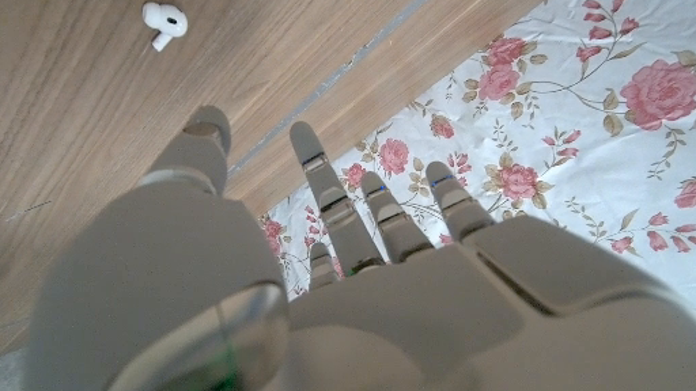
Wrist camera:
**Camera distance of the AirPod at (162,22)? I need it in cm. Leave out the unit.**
16.6

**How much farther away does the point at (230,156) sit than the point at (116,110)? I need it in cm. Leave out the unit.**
16.1

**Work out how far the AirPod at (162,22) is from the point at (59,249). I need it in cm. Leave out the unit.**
33.6

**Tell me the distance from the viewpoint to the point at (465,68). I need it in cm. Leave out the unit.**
54.3

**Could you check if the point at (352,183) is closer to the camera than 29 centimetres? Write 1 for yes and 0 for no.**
0

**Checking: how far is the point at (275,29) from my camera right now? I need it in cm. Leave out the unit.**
23.3

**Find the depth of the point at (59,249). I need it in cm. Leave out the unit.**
34.3

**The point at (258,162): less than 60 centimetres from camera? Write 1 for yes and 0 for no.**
1

